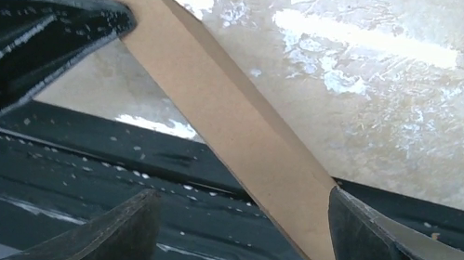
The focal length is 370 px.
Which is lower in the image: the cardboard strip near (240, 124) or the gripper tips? the gripper tips
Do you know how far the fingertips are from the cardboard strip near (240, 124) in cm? 5.1 cm
